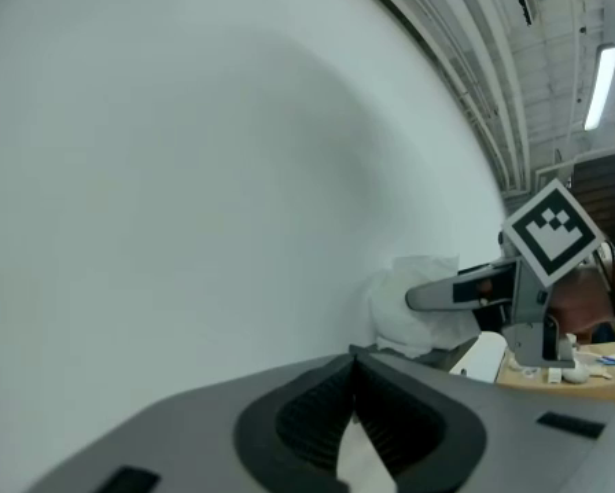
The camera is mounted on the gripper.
* **measured depth of the point at (354, 322):** 21 cm
* **d(the point at (353, 323), the point at (427, 250)):** 23 cm
* **range to the point at (227, 132):** 17 cm
* **farther from lens, the point at (427, 250) or the point at (191, 280):** The point at (427, 250)
* **farther target (the point at (475, 217), the point at (511, 326)):** The point at (475, 217)
* **distance from camera to the point at (353, 323):** 21 cm
